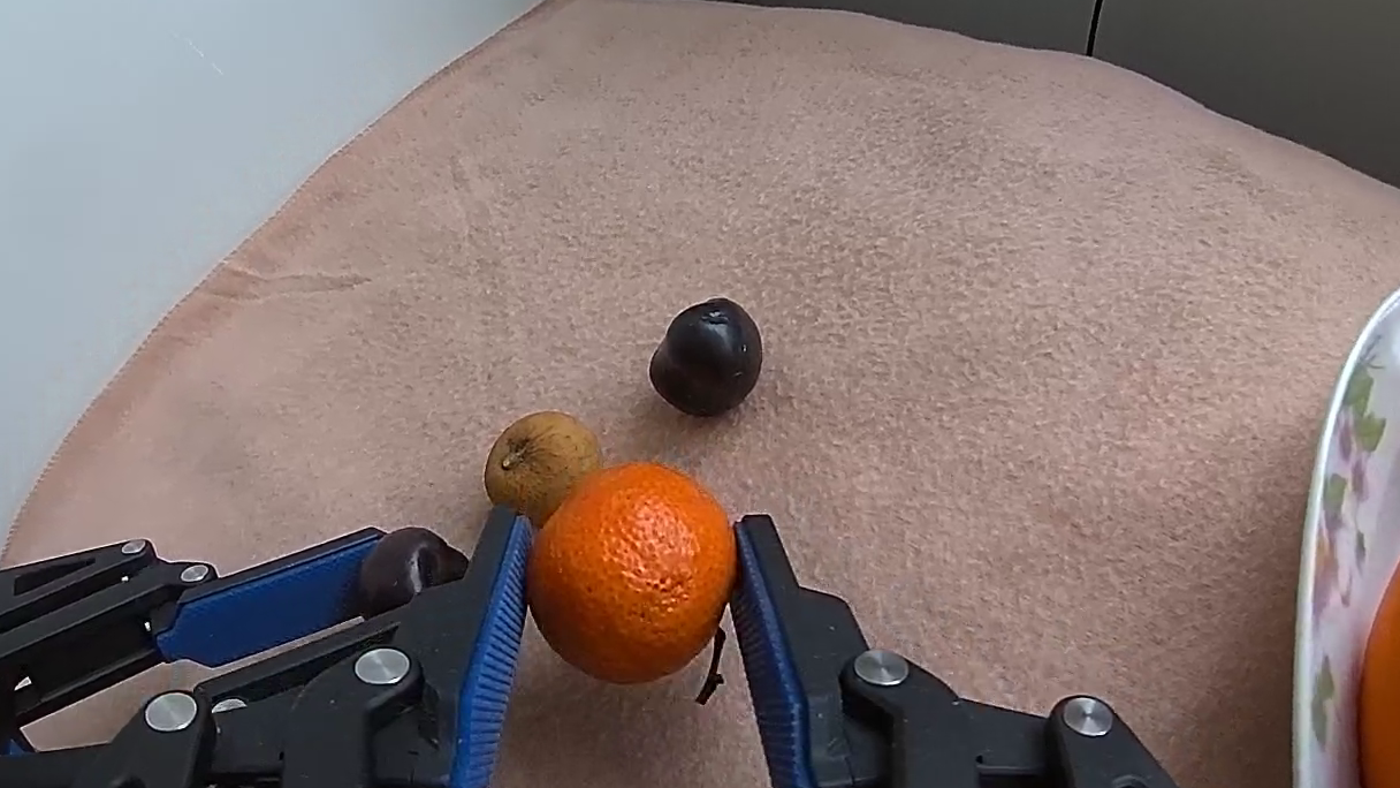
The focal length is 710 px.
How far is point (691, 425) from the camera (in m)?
0.17
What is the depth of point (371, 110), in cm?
32.1
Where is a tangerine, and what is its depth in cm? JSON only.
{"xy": [632, 563], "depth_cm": 10.1}
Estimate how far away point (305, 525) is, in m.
0.19
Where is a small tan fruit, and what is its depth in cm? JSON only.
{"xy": [543, 454], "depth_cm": 15.6}
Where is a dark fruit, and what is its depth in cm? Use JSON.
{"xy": [709, 361], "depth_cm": 15.6}
